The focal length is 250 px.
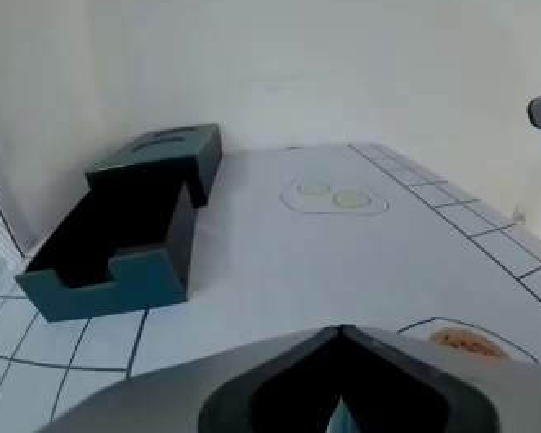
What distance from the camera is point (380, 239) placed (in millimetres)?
245

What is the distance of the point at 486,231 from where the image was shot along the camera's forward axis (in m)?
0.226

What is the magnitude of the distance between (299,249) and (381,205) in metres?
0.139

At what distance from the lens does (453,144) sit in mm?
559

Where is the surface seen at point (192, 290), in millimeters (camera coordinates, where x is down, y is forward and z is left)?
(63, 212, 69)

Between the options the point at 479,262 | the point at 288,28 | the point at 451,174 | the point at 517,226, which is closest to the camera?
the point at 479,262

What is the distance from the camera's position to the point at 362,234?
25.6 centimetres

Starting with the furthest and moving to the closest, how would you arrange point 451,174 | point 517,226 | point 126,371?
point 451,174, point 517,226, point 126,371

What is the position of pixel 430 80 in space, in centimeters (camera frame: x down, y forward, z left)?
(-34.8, 48.1, -38.4)

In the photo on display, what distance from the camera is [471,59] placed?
1.466 ft

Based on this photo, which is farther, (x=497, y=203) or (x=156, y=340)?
(x=497, y=203)

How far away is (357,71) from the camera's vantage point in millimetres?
476

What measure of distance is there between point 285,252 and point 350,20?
517mm

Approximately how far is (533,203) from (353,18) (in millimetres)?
1064

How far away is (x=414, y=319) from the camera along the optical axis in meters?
0.158

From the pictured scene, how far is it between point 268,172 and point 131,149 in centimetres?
22.4

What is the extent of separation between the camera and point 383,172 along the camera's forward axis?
396 mm

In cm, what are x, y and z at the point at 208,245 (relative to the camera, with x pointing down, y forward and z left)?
(3.1, 26.4, 6.6)

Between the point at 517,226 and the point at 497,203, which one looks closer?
the point at 517,226

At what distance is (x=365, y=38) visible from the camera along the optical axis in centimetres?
44.4

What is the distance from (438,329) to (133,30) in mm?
675

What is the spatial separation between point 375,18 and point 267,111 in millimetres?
325

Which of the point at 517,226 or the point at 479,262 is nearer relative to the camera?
the point at 479,262
